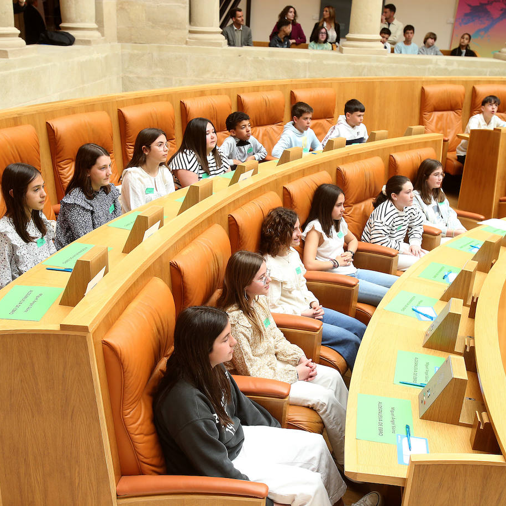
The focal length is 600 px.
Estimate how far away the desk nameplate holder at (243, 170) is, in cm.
312.7
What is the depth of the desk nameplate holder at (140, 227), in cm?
216.4
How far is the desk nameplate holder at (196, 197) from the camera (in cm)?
260.0
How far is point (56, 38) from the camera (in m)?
5.535
